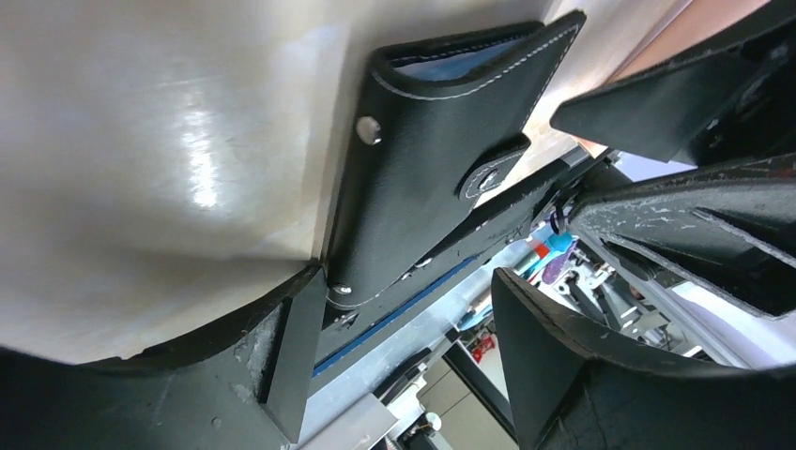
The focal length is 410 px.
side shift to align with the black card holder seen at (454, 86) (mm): 11 to the right
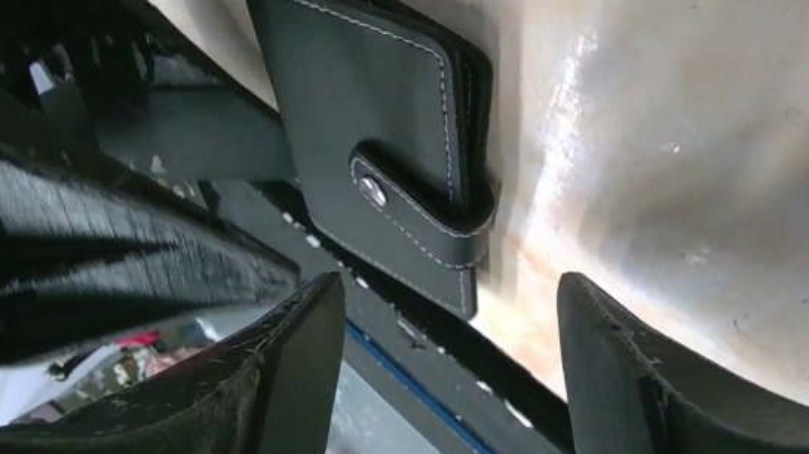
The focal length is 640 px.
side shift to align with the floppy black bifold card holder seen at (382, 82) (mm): 16 to the left
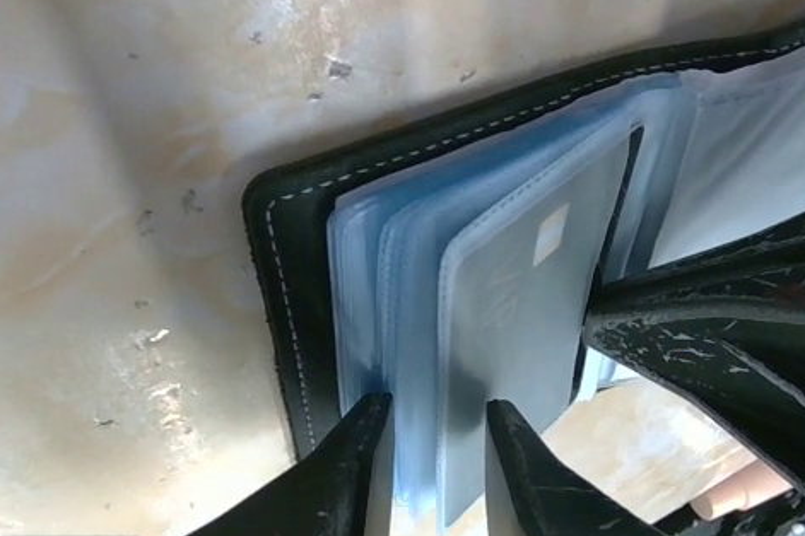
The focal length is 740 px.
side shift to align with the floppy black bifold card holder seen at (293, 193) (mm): 20 to the left
